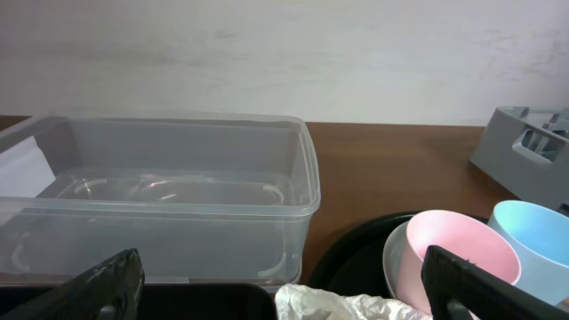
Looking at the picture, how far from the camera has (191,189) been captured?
39.3 cm

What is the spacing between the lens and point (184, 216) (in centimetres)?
21.7

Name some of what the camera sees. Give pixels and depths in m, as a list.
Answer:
- bare white wall (284, 53): 0.558 m

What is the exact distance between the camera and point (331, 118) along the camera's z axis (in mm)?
635

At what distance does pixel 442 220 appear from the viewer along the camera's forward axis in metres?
0.244

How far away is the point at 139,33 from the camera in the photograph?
0.518 m

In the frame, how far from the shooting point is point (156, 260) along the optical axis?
0.258 metres

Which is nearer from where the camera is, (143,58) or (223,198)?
(223,198)

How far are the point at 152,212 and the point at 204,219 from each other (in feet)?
0.125

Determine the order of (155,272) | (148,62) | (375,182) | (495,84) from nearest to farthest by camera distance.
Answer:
(155,272)
(375,182)
(148,62)
(495,84)

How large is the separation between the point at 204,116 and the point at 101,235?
18.8 centimetres

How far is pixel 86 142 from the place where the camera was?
1.237 feet

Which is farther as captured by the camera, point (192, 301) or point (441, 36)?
point (441, 36)

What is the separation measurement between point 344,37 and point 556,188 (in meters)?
0.408

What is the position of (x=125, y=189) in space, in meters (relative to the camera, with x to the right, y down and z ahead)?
(-0.212, 0.039, 0.382)

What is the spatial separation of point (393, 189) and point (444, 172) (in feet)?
0.407

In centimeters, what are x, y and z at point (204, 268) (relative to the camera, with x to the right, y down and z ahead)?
(-7.5, 10.1, 27.1)

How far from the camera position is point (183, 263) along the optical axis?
0.264 metres
